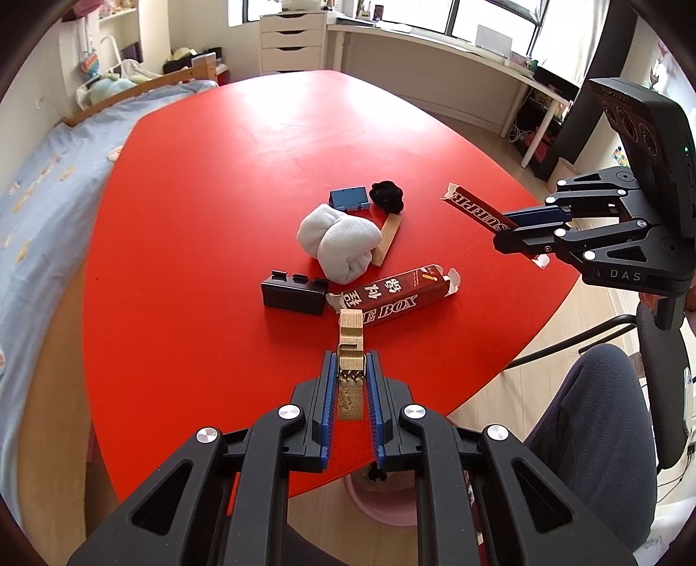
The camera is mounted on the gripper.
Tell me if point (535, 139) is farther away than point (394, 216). yes
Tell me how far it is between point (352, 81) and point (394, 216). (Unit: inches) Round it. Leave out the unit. 19
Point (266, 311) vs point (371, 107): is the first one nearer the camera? yes
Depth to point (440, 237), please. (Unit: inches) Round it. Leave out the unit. 9
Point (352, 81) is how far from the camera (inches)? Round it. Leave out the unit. 18
